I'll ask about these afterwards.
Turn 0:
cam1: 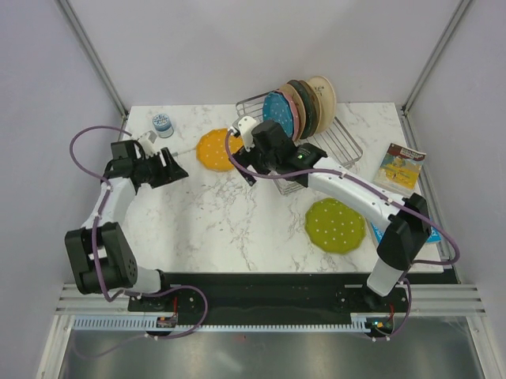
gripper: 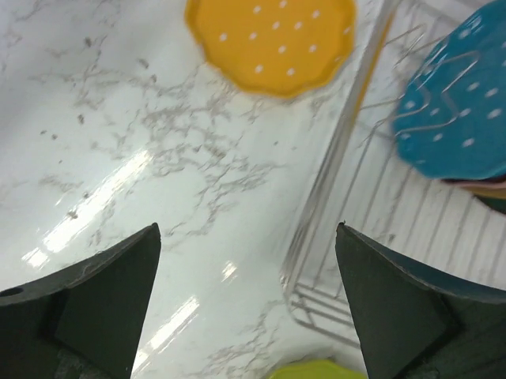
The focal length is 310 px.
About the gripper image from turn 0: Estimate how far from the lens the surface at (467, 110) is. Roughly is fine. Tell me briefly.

The surface at (467, 110) is at a depth of 0.30 meters.

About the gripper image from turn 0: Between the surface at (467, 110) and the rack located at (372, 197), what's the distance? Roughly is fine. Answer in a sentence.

In the real scene, the surface at (467, 110) and the rack located at (372, 197) are separated by 0.13 meters, point to point.

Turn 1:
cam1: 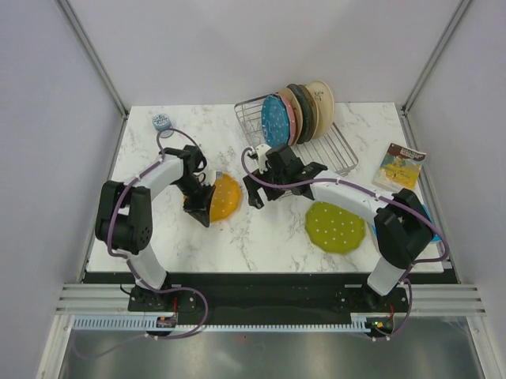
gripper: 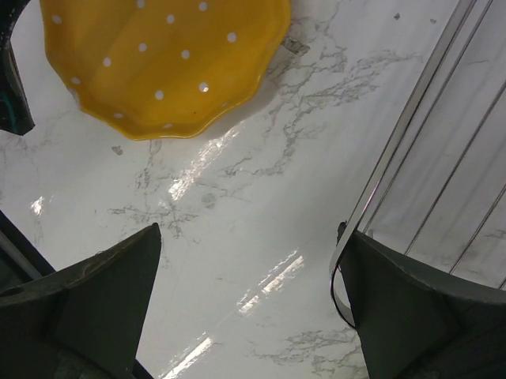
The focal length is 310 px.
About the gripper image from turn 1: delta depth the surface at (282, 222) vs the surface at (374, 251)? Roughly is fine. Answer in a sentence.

Subtracting the depth of the surface at (374, 251) from that of the surface at (282, 222) gives 0.14 meters.

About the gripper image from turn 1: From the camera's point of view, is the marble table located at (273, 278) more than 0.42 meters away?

No

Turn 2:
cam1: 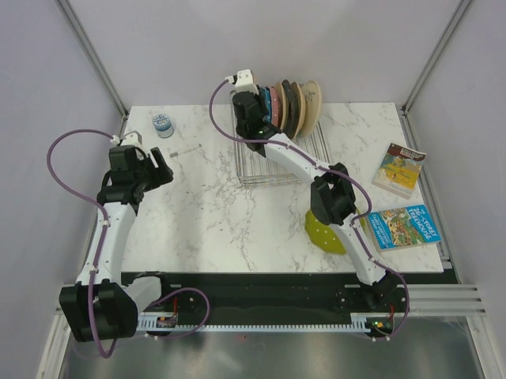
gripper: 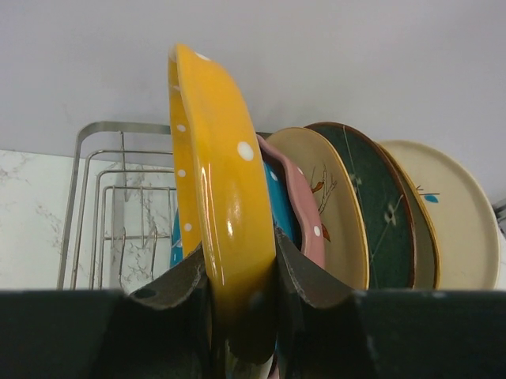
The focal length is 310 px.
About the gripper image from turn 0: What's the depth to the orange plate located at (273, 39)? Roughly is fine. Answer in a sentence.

Relative to the camera, the orange plate located at (273, 39) sits at a depth of 0.35 meters.

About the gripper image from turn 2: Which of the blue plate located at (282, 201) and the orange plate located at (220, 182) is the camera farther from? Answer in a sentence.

Of the two, the blue plate located at (282, 201) and the orange plate located at (220, 182), the farther is the blue plate.

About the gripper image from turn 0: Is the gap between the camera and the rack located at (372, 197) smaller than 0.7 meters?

Yes

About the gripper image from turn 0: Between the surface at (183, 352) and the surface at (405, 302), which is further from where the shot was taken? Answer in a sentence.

For the surface at (405, 302) versus the surface at (183, 352), the deeper object is the surface at (183, 352).

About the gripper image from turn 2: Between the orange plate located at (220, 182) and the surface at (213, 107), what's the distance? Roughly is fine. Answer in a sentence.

The distance from the orange plate located at (220, 182) to the surface at (213, 107) is 0.03 meters.

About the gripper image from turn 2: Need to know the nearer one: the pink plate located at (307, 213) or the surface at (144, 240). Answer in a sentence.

Depth-wise, of the pink plate located at (307, 213) and the surface at (144, 240), the nearer is the pink plate located at (307, 213).

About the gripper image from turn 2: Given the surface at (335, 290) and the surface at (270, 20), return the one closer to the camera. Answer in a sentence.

Between the surface at (335, 290) and the surface at (270, 20), the one more in the foreground is the surface at (335, 290).

